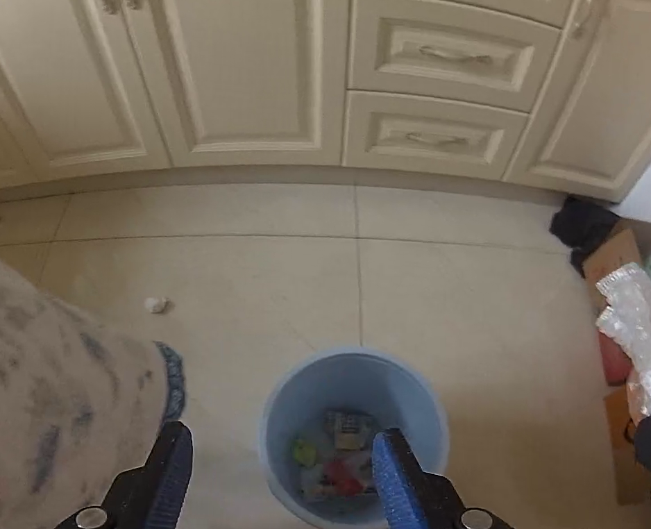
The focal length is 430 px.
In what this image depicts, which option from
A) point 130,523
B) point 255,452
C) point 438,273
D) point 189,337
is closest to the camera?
point 130,523

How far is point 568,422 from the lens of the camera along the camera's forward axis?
792 mm

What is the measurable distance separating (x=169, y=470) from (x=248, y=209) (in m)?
0.971

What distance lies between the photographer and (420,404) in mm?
572

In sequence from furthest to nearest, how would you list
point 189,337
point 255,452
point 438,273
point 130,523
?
point 438,273 > point 189,337 > point 255,452 > point 130,523

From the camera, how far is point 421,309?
913 mm

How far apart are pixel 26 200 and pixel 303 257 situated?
0.836 m

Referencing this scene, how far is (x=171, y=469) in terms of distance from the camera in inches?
3.46

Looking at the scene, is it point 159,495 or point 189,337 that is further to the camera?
point 189,337

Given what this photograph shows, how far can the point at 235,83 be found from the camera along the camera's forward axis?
0.785 m

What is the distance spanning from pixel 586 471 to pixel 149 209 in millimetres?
1193

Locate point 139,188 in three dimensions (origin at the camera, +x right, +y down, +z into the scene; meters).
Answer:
(-0.481, -0.212, 1.060)

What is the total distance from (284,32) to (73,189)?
28.40 inches

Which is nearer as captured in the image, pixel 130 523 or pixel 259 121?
pixel 130 523

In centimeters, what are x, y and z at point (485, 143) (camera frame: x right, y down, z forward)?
(36.6, -28.3, 92.3)

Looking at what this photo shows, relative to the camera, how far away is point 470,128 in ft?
2.916

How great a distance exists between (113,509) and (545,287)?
1.071 m

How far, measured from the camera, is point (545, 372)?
2.793 feet

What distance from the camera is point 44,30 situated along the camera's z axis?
60.3 centimetres

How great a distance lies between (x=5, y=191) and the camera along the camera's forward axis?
989 millimetres

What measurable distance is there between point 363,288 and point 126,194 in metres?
0.652

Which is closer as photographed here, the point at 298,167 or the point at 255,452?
the point at 255,452

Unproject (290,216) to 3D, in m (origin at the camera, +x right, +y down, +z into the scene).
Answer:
(-0.081, -0.113, 1.024)
